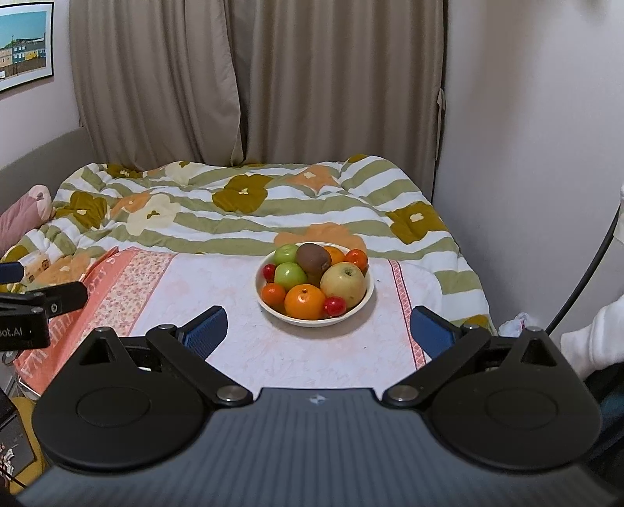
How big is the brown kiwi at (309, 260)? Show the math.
Actual size ≈ 4.6 cm
Endpoints: (302, 268), (323, 248)
Size in the image = √((323 - 302)² + (268 - 248)²) = 29 px
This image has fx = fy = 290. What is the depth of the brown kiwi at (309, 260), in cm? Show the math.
Depth = focal length · actual size / size in the image = 290 · 4.6 / 29 = 46.0 cm
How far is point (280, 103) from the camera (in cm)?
134.5
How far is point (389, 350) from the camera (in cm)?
39.1
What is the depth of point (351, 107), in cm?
136.5
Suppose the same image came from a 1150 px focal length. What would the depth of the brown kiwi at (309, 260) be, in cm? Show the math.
Depth = focal length · actual size / size in the image = 1150 · 4.6 / 29 = 182.4 cm
